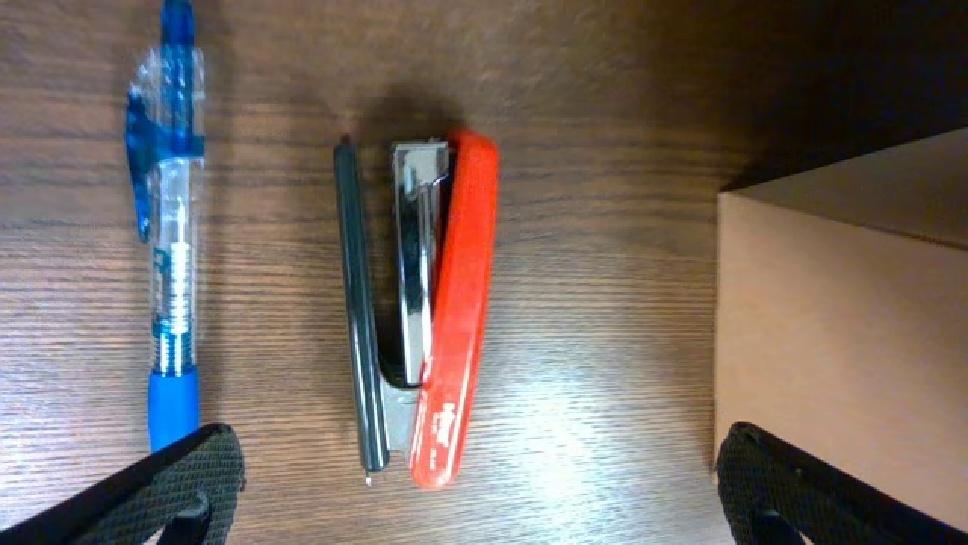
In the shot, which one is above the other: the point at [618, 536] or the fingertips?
the fingertips
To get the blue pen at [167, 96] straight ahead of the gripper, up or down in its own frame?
up
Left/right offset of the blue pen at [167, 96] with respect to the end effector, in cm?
7.1 centimetres to the left
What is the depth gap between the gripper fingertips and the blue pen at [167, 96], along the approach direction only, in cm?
4.6 centimetres
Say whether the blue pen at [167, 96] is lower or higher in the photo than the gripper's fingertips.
higher
